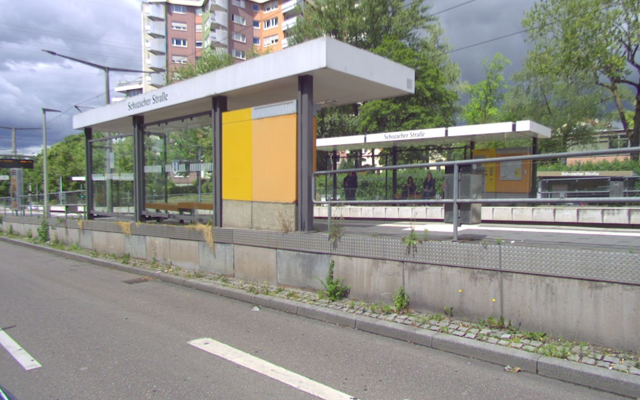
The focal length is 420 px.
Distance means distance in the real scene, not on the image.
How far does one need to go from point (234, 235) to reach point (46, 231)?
11.9 metres

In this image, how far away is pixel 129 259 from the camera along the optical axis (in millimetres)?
10331

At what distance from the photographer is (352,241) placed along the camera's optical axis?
219 inches

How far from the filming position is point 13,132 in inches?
1874

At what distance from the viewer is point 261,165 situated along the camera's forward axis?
6945mm

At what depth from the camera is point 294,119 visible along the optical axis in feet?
20.9

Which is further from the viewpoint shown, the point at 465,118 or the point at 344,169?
the point at 465,118

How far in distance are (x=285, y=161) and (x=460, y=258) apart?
3.13 meters

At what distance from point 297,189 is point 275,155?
2.36 ft

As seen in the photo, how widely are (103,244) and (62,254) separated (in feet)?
5.70

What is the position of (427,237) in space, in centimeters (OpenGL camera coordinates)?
(129, -44, -492)

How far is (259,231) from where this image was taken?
6.97m

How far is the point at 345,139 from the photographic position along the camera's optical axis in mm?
17364

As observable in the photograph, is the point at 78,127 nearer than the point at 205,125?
No

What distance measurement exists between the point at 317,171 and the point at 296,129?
0.75 m

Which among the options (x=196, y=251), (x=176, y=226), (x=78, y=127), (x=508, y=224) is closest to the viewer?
(x=508, y=224)

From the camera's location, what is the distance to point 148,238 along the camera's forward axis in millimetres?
9878

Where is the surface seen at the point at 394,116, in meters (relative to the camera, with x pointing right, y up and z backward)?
(6.24, 6.78, -34.62)

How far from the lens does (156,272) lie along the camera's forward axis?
860cm

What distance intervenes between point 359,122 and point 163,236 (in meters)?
28.9

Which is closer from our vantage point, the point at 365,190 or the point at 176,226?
the point at 176,226

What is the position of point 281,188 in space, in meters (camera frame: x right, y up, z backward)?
(-0.60, 0.18, -6.61)

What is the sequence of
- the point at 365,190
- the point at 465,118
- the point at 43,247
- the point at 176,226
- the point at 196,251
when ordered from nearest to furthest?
the point at 196,251 → the point at 176,226 → the point at 43,247 → the point at 365,190 → the point at 465,118
